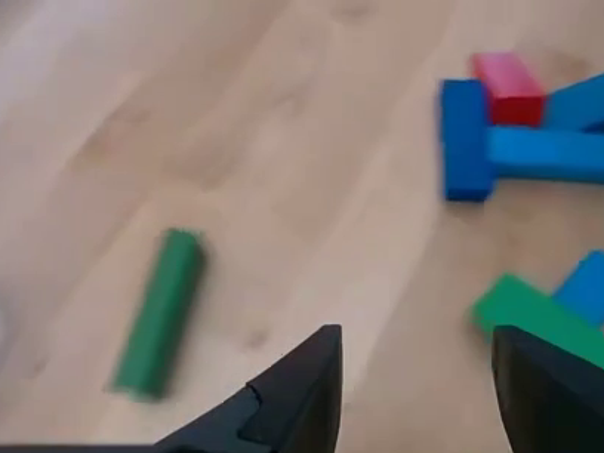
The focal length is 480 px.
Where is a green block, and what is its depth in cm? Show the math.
Location: (144, 372)
Endpoints: (136, 394), (190, 232)
Apparent size = √((190 - 136)² + (394 - 232)²) = 171 px
Actual size ≈ 7.2 cm
Distance = focal length · actual size / apparent size = 480 · 7.2 / 171 = 20.2 cm
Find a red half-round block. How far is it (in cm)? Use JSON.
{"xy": [515, 91], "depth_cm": 25.8}
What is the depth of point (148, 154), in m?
0.257
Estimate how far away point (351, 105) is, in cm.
27.6
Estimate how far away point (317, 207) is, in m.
0.251
